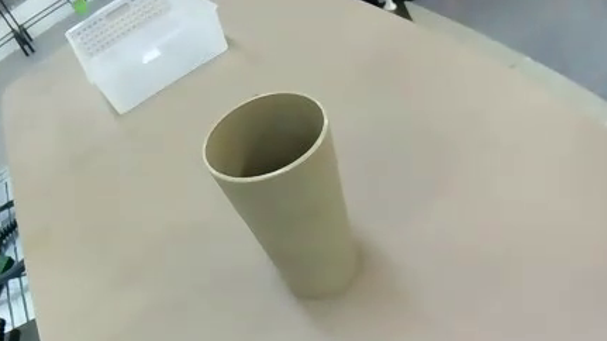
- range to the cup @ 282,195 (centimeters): 31.4
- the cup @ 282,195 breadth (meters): 0.073
